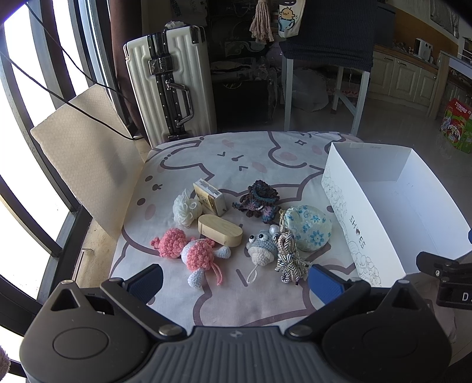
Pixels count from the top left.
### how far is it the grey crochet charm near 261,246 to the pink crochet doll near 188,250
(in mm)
I'd say 119mm.

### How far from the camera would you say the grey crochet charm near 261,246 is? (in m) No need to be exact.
Close to 0.35m.

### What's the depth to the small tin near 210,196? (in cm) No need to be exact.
The small tin near 210,196 sits about 43cm away.

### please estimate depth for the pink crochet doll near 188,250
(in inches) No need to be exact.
Looks like 14in.

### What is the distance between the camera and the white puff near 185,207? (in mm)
Close to 421mm.

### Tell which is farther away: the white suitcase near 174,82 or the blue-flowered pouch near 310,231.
The white suitcase is more distant.

